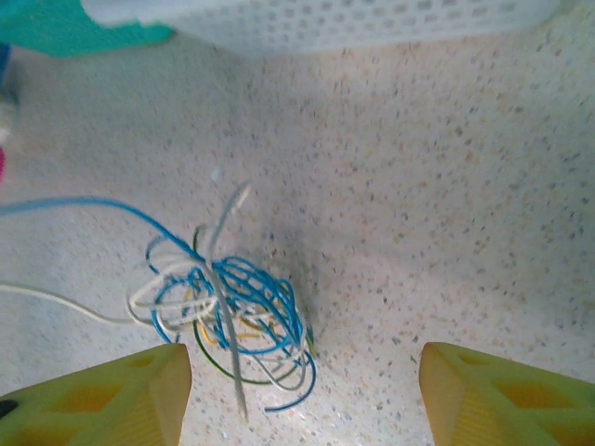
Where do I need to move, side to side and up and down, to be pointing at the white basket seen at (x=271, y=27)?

17 millimeters left; 83 millimeters up

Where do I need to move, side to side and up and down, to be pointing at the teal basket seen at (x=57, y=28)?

207 millimeters left; 88 millimeters up

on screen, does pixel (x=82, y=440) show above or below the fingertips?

below

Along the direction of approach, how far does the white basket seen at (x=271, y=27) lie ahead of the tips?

approximately 156 millimeters

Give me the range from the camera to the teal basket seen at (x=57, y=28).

approximately 305 millimeters

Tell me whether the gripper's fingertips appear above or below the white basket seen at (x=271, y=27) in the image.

below

